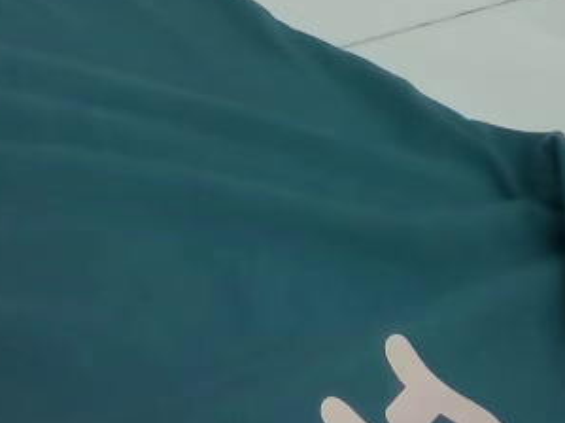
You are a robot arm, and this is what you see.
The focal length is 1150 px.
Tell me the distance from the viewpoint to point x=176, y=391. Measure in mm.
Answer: 337
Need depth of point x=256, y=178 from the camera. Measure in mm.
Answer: 449
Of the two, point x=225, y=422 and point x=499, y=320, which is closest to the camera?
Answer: point x=225, y=422
